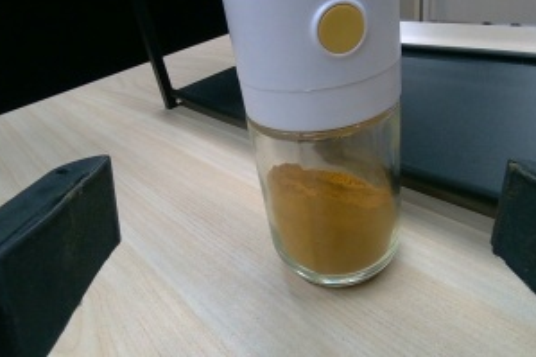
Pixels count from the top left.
true width of the round yellow button - 1.4 cm
lens-to-round yellow button distance - 11.3 cm
